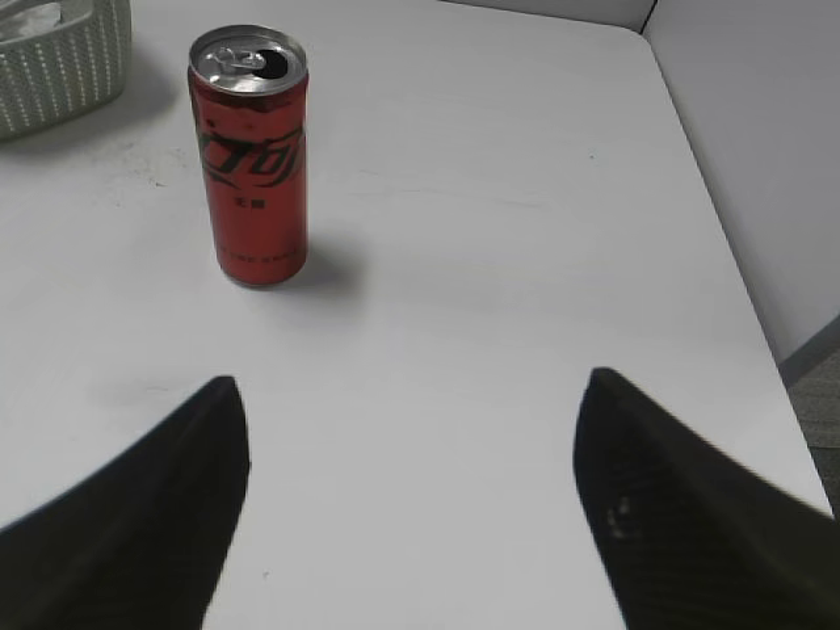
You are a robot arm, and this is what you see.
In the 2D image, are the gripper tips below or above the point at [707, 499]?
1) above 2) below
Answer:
1
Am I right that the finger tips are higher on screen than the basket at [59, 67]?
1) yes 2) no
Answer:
2
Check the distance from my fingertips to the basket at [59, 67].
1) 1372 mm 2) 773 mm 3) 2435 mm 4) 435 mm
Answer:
4
